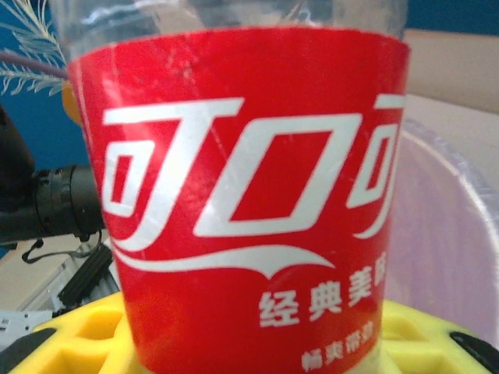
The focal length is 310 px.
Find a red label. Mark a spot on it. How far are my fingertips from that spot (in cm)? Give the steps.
Where the fingertips would meet: pixel (252, 296), depth ≈ 9.4 cm
Red label: pixel (243, 144), depth ≈ 4.8 cm
Ahead = object depth - fingertip depth = 4.8 - 9.4 = -4.6 cm
Right of the fingertips ≈ -0.2 cm
Down from the fingertips ≈ -4.0 cm
Total distance = sqrt(ahead^2 + right^2 + down^2) = sqrt((-4.6)^2 + (-0.2)^2 + (-4.0)^2) = 6.1 cm
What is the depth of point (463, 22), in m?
0.464
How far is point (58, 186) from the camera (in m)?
0.235
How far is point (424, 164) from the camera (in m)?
0.217
